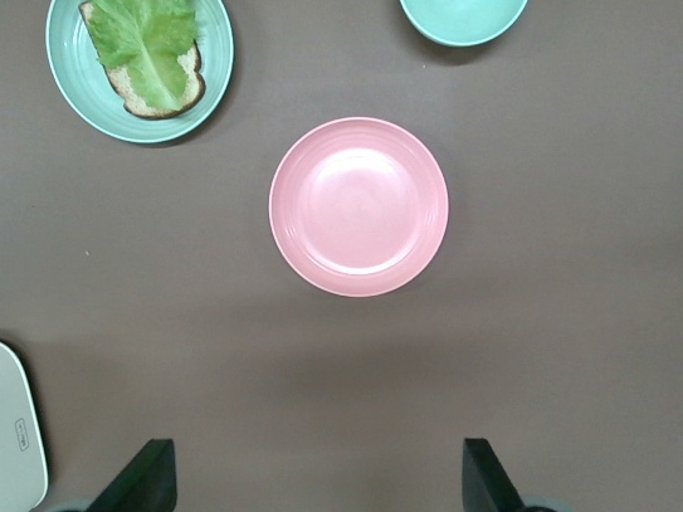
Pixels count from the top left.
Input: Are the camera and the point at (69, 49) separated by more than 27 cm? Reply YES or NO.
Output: YES.
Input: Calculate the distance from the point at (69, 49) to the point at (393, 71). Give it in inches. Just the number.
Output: 13.9
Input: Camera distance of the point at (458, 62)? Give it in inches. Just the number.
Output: 21.2
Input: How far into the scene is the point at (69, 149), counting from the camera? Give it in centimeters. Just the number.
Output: 56.6
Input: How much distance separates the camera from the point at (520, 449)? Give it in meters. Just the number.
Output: 0.597
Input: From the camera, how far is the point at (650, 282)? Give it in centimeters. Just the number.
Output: 56.3
